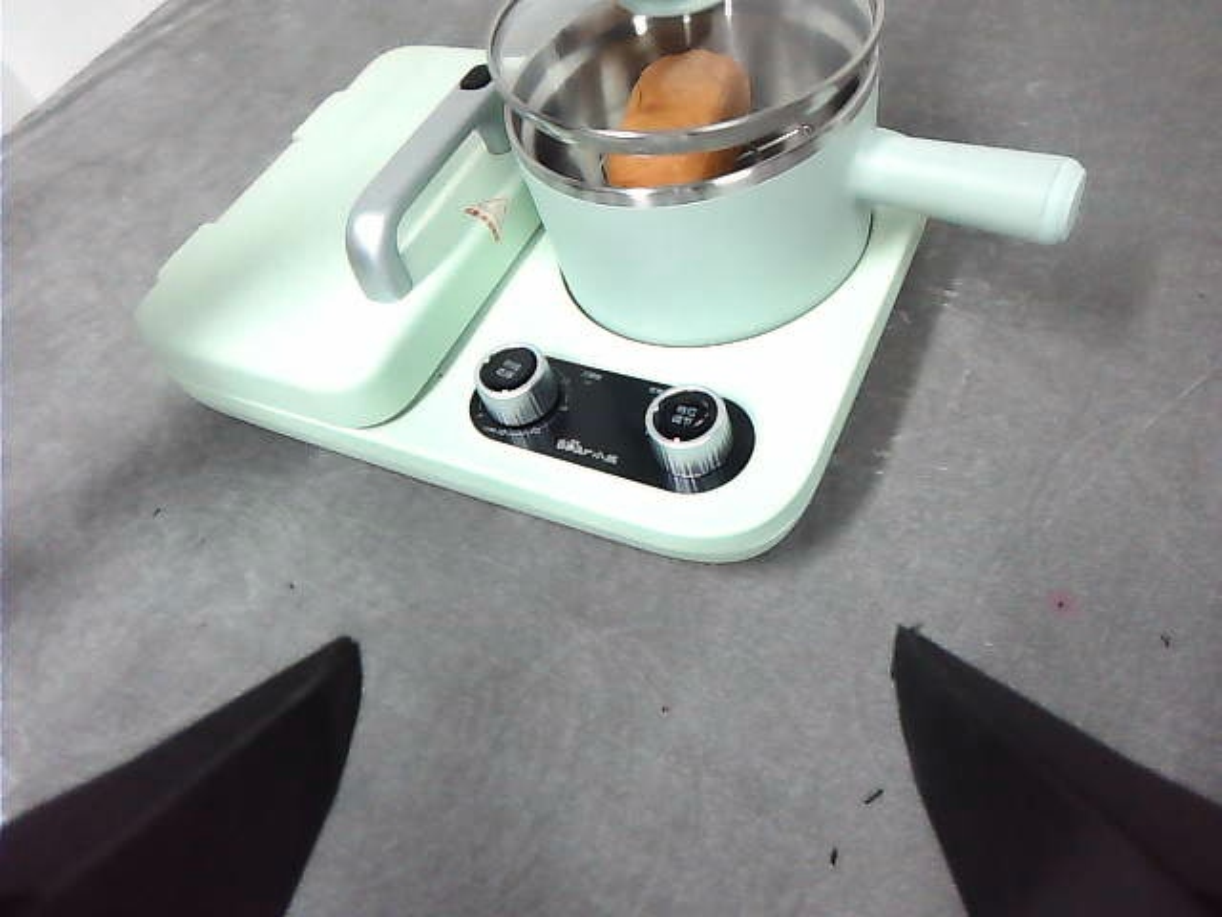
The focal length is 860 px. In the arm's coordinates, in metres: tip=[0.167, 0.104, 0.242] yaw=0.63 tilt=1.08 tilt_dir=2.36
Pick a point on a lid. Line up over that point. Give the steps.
Lid: pixel (566, 58)
Where the gripper would land: below the image
Offset right in the image ≈ -0.047 m
Offset up in the image ≈ 0.323 m
Image right, in the arm's axes = (cos(yaw), sin(yaw)) = (cos(0.63), sin(0.63)) = (0.808, 0.589)
Image up, in the arm's axes = (-sin(yaw), cos(yaw)) = (-0.589, 0.808)
Move = offset right × image right + offset up × image up = -0.047 × (0.808, 0.589) + 0.323 × (-0.589, 0.808) = (-0.228, 0.233) m
New position = tip + move = (0.167, 0.104) + (-0.228, 0.233) = (-0.061, 0.337) m
Distance to move = √((-0.228)² + 0.233²) = 0.326 m
Already lined up (within 0.02 m)? 0.326 ≥ 0.02, so no
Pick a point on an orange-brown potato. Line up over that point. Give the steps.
Orange-brown potato: pixel (697, 86)
Where the gripper would land: below the image
Offset right in the image ≈ 0.009 m
Offset up in the image ≈ 0.294 m
Image right, in the arm's axes = (cos(yaw), sin(yaw)) = (cos(0.63), sin(0.63)) = (0.808, 0.589)
Image up, in the arm's axes = (-sin(yaw), cos(yaw)) = (-0.589, 0.808)
Move = offset right × image right + offset up × image up = 0.009 × (0.808, 0.589) + 0.294 × (-0.589, 0.808) = (-0.166, 0.243) m
New position = tip + move = (0.167, 0.104) + (-0.166, 0.243) = (0.001, 0.347) m
Distance to move = √((-0.166)² + 0.243²) = 0.294 m
Already lined up (within 0.02 m)? 0.294 ≥ 0.02, so no
